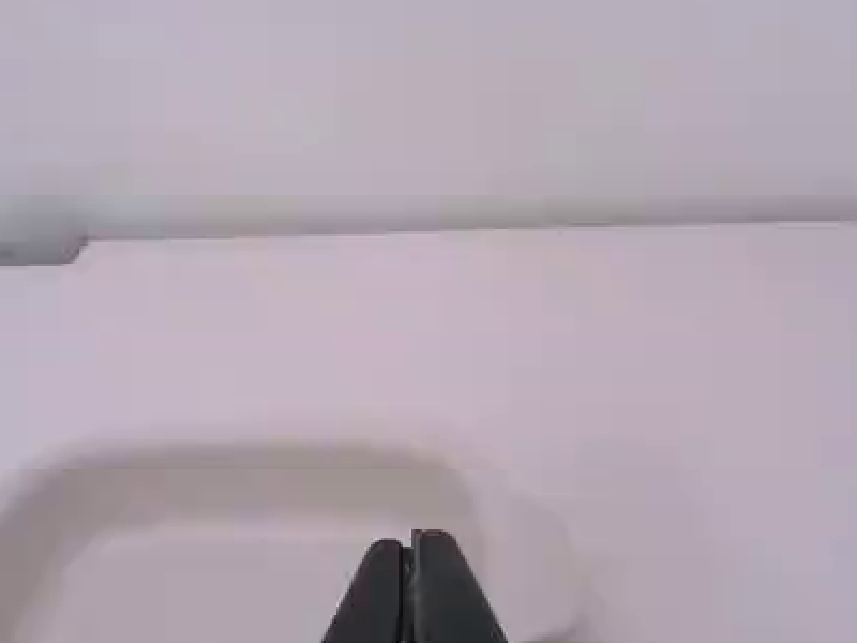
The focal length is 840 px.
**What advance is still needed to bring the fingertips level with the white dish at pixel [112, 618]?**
15.6 centimetres forward.

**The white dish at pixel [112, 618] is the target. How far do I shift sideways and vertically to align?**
11.3 centimetres to the left and 18.1 centimetres down in the end effector's frame.

